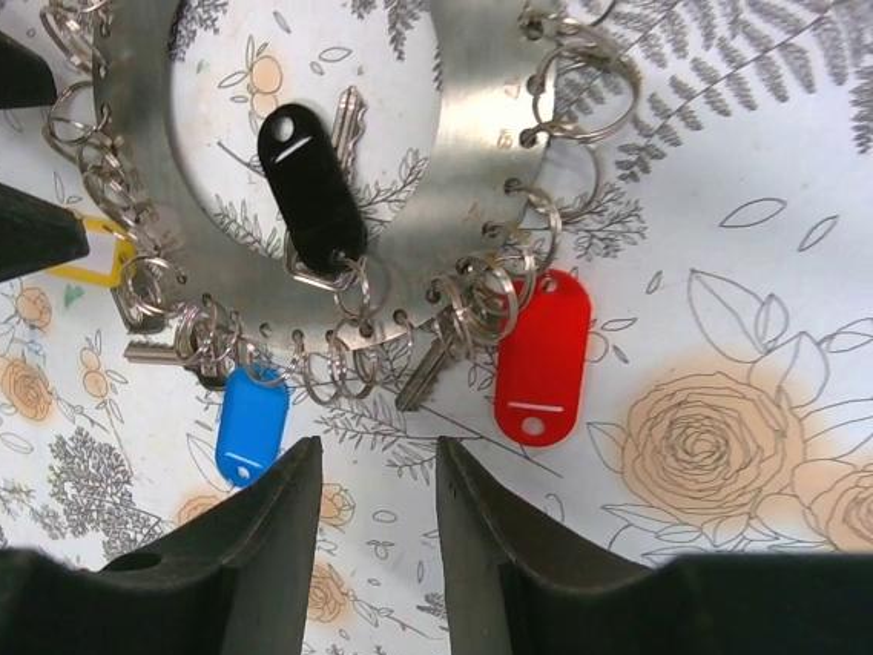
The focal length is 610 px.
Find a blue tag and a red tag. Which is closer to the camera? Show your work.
Blue tag: at (253, 410), depth ≈ 20.1 cm
Red tag: at (543, 356), depth ≈ 15.6 cm
Depths: 15.6 < 20.1
Closer: red tag
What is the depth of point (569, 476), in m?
0.167
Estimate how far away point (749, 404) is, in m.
0.144
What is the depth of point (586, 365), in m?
0.156
